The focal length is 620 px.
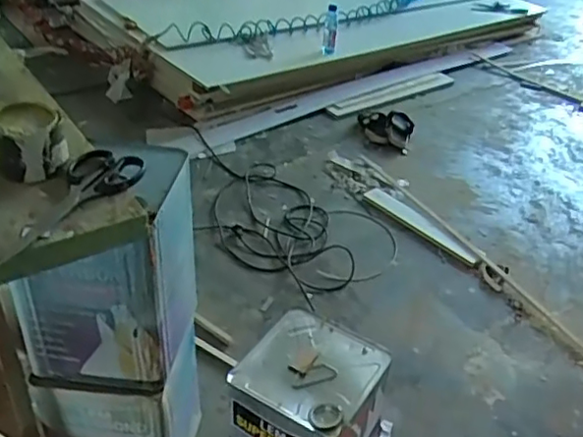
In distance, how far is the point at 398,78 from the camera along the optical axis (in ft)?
9.43

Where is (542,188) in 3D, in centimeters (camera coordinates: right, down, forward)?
(96.1, -11.7, 229.3)

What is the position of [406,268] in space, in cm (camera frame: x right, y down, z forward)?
(35.8, 15.5, 189.6)

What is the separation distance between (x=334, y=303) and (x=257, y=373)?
0.69 metres

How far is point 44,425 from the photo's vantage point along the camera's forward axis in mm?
1189

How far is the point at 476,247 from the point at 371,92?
3.520 ft

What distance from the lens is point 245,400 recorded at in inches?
43.79

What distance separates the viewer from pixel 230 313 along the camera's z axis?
1.72m

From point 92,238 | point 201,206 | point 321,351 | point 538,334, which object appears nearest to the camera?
point 92,238

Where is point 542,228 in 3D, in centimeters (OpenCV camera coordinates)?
(88.1, 3.5, 210.3)

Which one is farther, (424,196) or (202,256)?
(424,196)

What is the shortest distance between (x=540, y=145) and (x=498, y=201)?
563 millimetres

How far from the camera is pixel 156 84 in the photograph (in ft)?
8.64

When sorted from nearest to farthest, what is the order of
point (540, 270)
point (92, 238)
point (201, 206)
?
1. point (92, 238)
2. point (540, 270)
3. point (201, 206)

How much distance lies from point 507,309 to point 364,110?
118.6 centimetres

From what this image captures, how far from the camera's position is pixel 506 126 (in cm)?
271.2

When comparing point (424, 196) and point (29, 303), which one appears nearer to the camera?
point (29, 303)

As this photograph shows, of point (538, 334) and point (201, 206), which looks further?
point (201, 206)

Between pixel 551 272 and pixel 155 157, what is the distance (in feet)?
4.45

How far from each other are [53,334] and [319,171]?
1.43m

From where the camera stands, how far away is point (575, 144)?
8.679 feet

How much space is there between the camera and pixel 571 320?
176.3 cm

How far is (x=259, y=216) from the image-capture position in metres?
2.11
